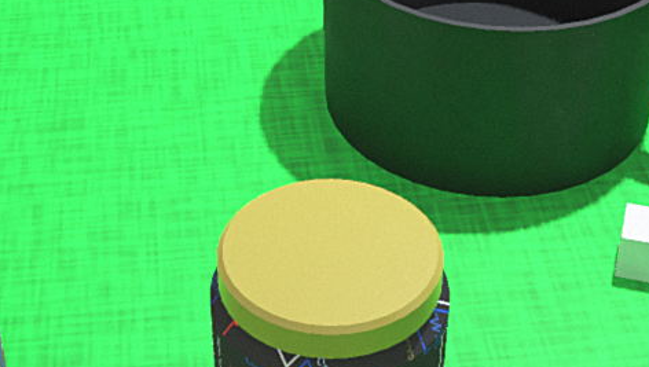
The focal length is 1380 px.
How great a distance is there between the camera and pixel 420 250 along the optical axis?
0.464 metres

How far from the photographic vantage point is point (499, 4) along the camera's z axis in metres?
0.769

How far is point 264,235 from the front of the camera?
18.49 inches

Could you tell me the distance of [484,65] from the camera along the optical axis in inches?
23.61

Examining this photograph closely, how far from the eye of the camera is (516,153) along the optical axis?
2.072ft

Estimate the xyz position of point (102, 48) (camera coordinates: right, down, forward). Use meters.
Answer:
(-0.120, -0.073, 0.742)

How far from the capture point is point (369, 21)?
2.026 ft

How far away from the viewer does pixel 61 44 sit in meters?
0.745

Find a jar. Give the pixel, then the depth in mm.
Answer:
(329,347), 441 mm

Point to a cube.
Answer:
(648, 243)

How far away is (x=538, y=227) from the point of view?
634mm

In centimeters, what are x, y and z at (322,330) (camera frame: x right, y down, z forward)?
(-0.1, 4.7, 43.7)
